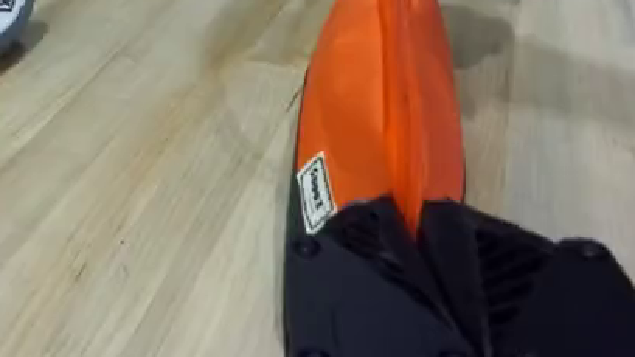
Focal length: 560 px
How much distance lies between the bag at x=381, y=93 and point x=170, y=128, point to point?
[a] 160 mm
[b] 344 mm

a

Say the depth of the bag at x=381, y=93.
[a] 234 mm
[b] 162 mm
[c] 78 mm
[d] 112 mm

a

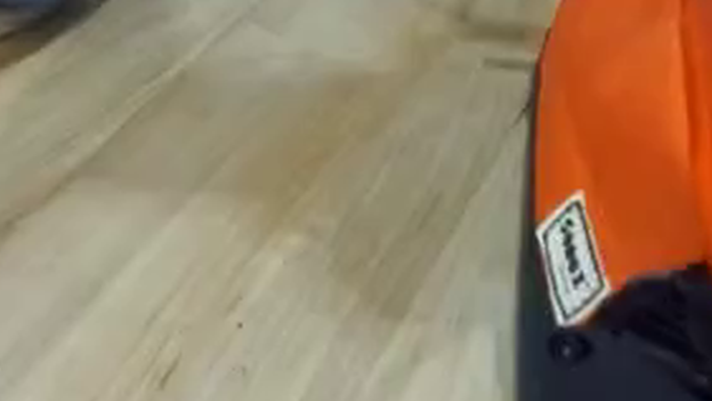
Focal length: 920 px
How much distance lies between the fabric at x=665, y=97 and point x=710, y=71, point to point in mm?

13 mm

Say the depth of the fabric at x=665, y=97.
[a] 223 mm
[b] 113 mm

a

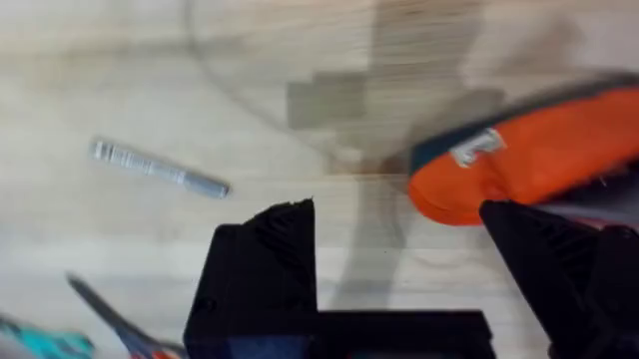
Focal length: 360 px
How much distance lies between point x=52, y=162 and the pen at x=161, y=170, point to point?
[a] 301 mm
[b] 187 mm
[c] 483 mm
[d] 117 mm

d

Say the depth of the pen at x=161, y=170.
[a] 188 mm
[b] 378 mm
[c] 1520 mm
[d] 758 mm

b

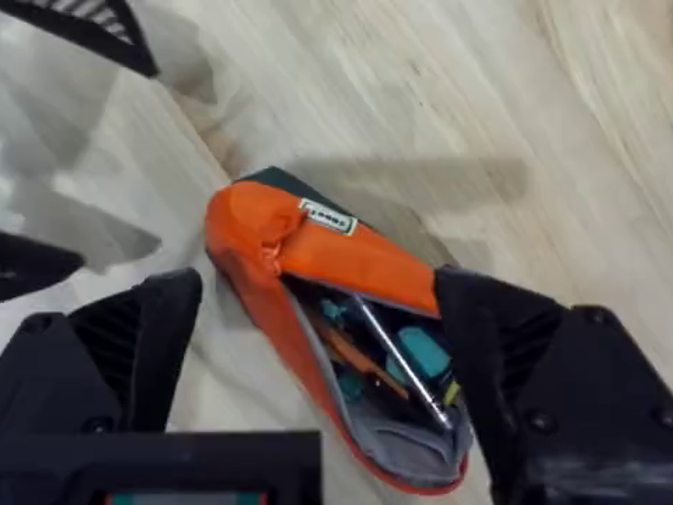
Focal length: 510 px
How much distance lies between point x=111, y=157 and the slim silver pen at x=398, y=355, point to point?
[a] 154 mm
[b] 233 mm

b

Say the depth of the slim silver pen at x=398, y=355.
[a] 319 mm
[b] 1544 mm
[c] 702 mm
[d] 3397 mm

a

